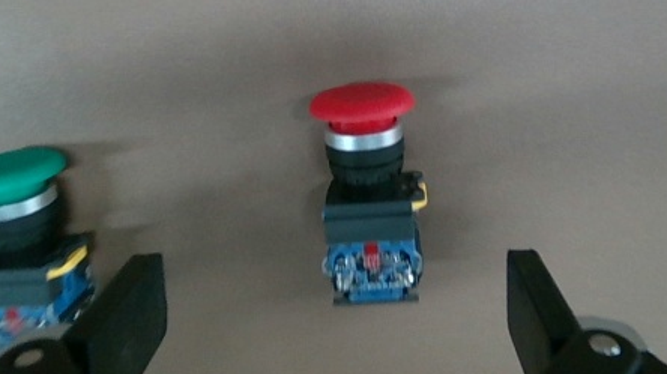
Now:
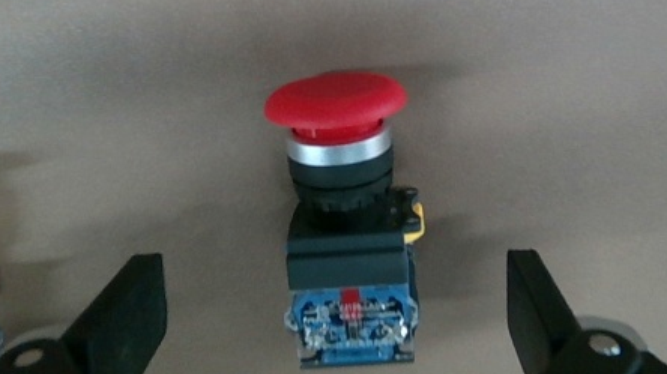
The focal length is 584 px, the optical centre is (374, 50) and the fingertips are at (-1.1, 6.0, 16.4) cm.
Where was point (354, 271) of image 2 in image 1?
[373, 230]
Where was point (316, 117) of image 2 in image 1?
[345, 115]
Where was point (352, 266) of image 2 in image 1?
[372, 226]
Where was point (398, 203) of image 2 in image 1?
[407, 182]
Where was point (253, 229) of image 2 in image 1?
[299, 197]
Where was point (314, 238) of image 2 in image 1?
[344, 205]
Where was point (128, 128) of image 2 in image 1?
[200, 123]
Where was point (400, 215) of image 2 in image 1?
[408, 190]
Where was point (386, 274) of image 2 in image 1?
[398, 232]
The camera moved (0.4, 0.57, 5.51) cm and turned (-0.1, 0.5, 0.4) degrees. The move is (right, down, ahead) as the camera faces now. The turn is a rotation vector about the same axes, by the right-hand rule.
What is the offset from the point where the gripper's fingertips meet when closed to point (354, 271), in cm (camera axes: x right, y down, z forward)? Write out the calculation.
Same point in image 1: (373, 230)
Lens distortion: small
Without the rotation = (373, 230) rotated by (0.1, -0.5, -0.4) degrees = (369, 229)
Shift in y = 229 - 271 = -42 px
Pixels from centre = 229 - 50 = 179 px
Depth = (focal length · move down - pixels from centre · move ahead) / shift = (584 · 0.57 - 179 · 5.51) / (-42) = (332.88 - 986.29) / (-42) = -653.41 / (-42) = 15.6 cm
Right of the camera = (x - centre x) · depth / focal length = (354 - 374) · 15.6 / 584 = -0.5 cm
Down from the camera = (y - centre y) · depth / focal length = (271 - 50) · 15.6 / 584 = 5.9 cm
From the fingertips = (right, down, depth) - fingertips = (-0.5, 5.9, 15.6) - (-1.1, 6.0, 16.4) = (0.6, -0.1, -0.8) cm
Between the fingers? yes
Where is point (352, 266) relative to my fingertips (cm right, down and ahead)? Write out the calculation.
Same point in image 1: (372, 226)
Lens distortion: small
Without the rotation = (372, 226) rotated by (0.1, -0.5, -0.4) degrees = (368, 225)
Shift in y = 225 - 266 = -41 px
Pixels from centre = 225 - 50 = 175 px
Depth = (focal length · move down - pixels from centre · move ahead) / shift = (584 · 0.57 - 175 · 5.51) / (-41) = (332.88 - 964.25) / (-41) = -631.37 / (-41) = 15.4 cm
Right of the camera = (x - centre x) · depth / focal length = (352 - 374) · 15.4 / 584 = -0.6 cm
Down from the camera = (y - centre y) · depth / focal length = (266 - 50) · 15.4 / 584 = 5.7 cm
From the fingertips = (right, down, depth) - fingertips = (-0.6, 5.7, 15.4) - (-1.1, 6.0, 16.4) = (0.5, -0.3, -1.0) cm
Between the fingers? yes
